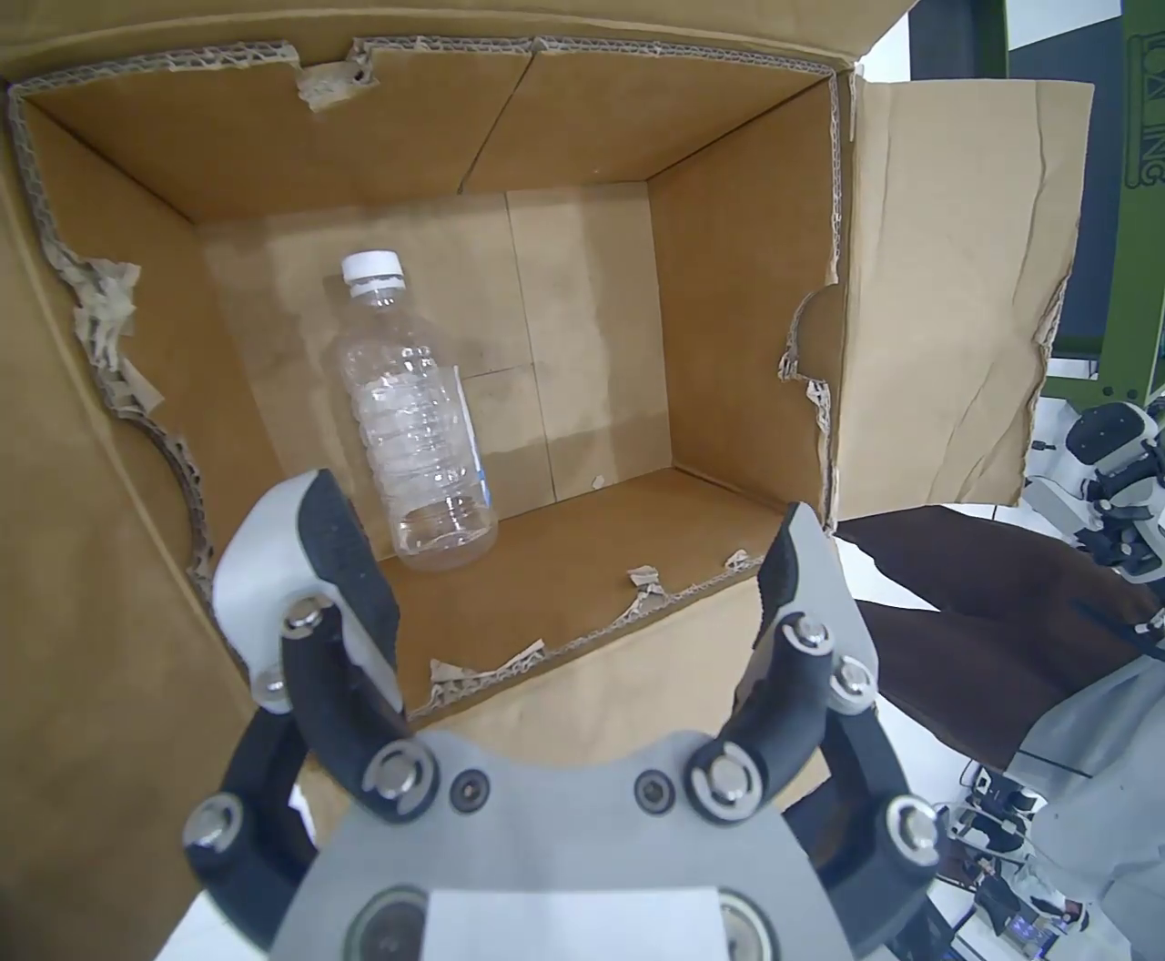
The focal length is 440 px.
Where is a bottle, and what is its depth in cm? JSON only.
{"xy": [402, 381], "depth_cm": 24.0}
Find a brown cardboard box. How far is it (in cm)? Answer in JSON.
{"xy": [722, 278], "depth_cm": 28.0}
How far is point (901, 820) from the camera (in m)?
0.060
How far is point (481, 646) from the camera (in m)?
0.212
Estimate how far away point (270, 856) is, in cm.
6.2
